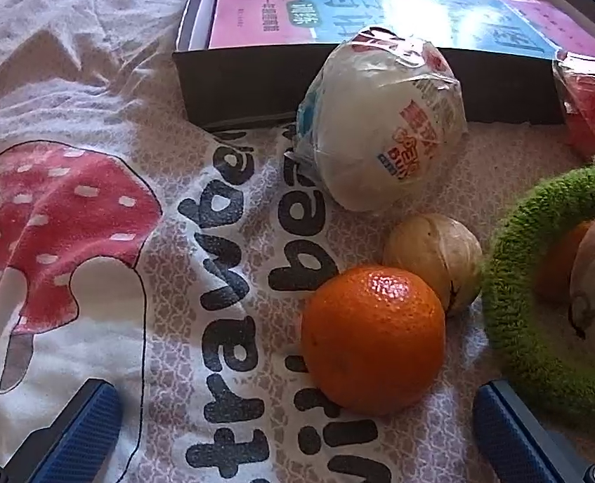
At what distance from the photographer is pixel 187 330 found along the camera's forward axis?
0.123m

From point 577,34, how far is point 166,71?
0.995 ft

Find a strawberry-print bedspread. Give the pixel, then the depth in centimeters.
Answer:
(41, 115), 17.9 centimeters

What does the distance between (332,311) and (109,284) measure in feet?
0.235

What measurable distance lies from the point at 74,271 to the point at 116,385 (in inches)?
1.66

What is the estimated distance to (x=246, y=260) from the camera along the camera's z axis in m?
0.137

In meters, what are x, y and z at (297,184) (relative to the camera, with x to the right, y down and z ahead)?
(0.000, -0.020, 0.154)

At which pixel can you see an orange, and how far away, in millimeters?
[374, 338], 101 millimeters

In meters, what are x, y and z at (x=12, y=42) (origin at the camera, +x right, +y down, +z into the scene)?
(-0.199, -0.142, 0.233)

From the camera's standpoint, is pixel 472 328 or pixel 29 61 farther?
pixel 29 61

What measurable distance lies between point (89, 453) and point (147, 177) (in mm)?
97

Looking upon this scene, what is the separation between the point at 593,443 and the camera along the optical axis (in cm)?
10.0

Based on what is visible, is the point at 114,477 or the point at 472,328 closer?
the point at 114,477

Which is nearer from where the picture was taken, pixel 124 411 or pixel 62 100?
pixel 124 411

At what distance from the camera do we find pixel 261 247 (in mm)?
140

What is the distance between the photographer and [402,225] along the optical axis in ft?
0.436

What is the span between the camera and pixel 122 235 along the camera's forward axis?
137 mm

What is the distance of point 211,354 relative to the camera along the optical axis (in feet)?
0.391

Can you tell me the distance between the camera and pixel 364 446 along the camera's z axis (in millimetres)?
105
